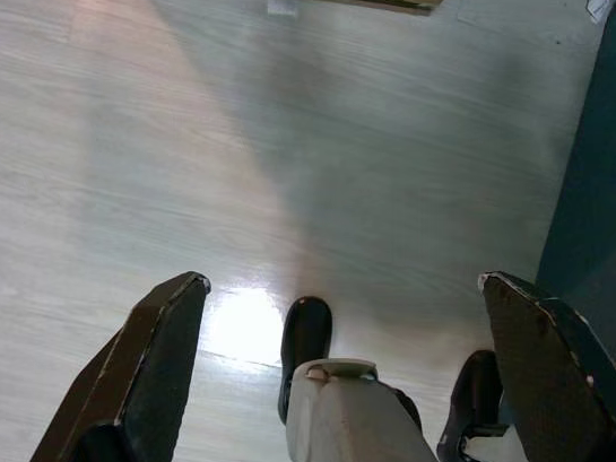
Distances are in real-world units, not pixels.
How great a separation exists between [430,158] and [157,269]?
16.06 inches

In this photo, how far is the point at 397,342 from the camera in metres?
0.65

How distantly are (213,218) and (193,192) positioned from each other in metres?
0.04

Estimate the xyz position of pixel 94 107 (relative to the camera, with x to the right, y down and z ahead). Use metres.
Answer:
(-0.286, -0.165, 0.621)

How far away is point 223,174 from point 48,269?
0.27 meters

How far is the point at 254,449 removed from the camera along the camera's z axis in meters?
0.66

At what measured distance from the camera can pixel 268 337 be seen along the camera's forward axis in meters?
0.65

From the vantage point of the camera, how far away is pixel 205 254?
634 mm

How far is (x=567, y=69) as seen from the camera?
64.9cm

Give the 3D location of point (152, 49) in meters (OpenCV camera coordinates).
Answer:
(-0.209, -0.244, 0.621)

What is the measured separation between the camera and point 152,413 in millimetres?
77

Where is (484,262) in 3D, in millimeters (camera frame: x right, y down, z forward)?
(253, 45, 651)

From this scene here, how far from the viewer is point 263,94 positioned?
629mm

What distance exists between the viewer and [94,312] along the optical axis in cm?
63.2

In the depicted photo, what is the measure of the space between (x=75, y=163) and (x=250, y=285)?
287 mm

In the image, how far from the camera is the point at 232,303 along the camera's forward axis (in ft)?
2.11

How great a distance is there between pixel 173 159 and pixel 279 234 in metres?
0.18

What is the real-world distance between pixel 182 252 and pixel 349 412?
42.3cm
